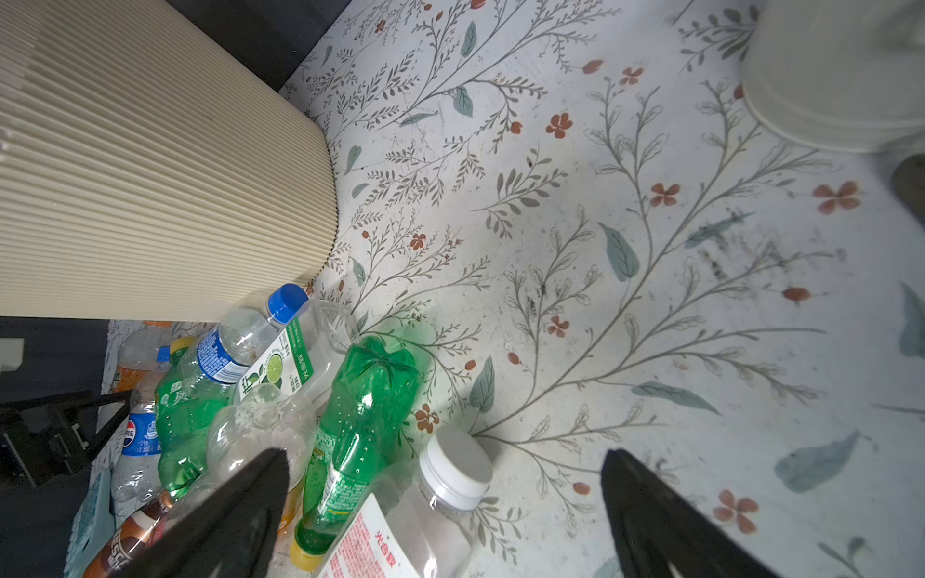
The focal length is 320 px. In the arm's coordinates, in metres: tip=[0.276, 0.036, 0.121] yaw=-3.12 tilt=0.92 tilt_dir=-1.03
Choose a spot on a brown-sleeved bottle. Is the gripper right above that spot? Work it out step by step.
Brown-sleeved bottle: pixel (126, 545)
Going straight down, the gripper lands at: (549, 425)
Error right in the picture ≈ -0.425 m
Error up in the picture ≈ -0.123 m
Picture right, in the arm's axes = (cos(yaw), sin(yaw)) = (cos(-3.12), sin(-3.12)) = (-1.000, -0.022)
Picture up, in the arm's axes = (-sin(yaw), cos(yaw)) = (0.022, -1.000)
Move = error right × picture right + error up × picture up = -0.425 × (-1.000, -0.022) + (-0.123) × (0.022, -1.000) = (0.422, 0.132) m
Target = tip + move = (0.276, 0.036) + (0.422, 0.132) = (0.698, 0.168) m
Length of the move = √(0.422² + 0.132²) = 0.442 m
Lined up (within 0.02 m)? 0.442 ≥ 0.02, so no
